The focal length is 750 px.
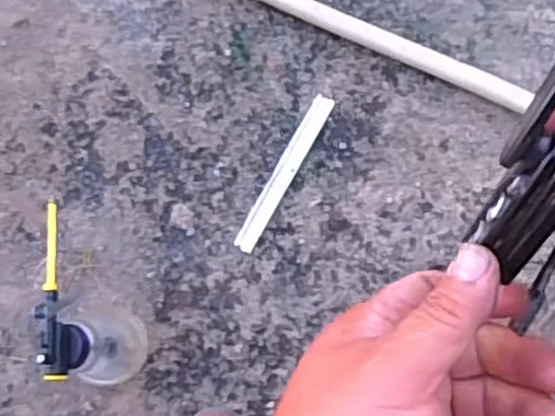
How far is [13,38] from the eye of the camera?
0.825 m

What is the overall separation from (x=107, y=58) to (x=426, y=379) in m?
0.625

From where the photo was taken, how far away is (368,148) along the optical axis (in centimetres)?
76.6

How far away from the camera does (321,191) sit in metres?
0.764

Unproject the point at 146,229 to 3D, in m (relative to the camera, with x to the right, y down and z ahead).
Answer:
(-0.141, 0.023, 0.794)

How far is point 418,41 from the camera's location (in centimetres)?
76.2

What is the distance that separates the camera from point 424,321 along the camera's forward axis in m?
0.282

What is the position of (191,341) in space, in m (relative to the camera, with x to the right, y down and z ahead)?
(-0.091, 0.140, 0.777)

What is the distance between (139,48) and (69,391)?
37.7 centimetres

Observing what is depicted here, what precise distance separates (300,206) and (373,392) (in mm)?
503

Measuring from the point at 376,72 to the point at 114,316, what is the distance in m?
0.370

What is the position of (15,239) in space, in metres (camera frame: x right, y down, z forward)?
(-0.294, 0.035, 0.823)

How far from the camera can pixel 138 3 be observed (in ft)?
2.649

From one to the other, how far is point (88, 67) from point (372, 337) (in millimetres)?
611

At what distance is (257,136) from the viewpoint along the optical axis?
2.560 ft

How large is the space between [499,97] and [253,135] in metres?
0.240

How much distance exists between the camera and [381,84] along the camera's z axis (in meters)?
0.766

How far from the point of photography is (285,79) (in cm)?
77.6
